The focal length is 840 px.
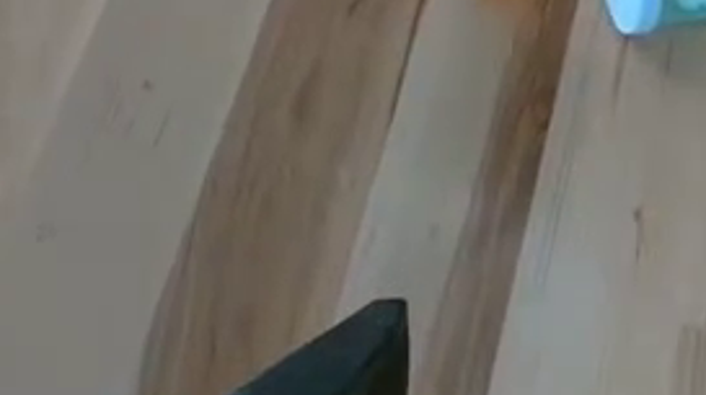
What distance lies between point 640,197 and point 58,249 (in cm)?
16.2

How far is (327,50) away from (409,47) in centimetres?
2.5

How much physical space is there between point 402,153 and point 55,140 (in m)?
0.096

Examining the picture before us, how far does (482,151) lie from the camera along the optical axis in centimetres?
24.5

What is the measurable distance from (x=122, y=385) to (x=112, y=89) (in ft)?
0.275

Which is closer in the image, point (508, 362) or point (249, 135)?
point (508, 362)

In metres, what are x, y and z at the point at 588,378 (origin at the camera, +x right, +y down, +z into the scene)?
(0.065, 0.050, 0.224)

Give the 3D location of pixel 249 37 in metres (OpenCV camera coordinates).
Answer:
(-0.029, -0.048, 0.259)

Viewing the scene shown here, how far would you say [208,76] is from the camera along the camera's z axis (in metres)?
0.256

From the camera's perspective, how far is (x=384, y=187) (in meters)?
0.243

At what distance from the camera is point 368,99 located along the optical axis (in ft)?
0.824

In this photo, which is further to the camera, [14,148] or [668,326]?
[14,148]

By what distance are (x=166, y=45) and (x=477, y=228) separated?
0.346 ft

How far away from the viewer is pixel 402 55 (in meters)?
0.255

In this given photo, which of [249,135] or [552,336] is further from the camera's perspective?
[249,135]

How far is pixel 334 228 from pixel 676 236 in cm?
9.9

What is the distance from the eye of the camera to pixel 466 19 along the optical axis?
0.257 meters

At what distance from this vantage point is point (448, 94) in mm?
250

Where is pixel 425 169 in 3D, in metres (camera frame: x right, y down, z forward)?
(0.022, -0.008, 0.244)

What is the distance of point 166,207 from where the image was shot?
0.245 meters

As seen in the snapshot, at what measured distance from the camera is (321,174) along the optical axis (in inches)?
9.67
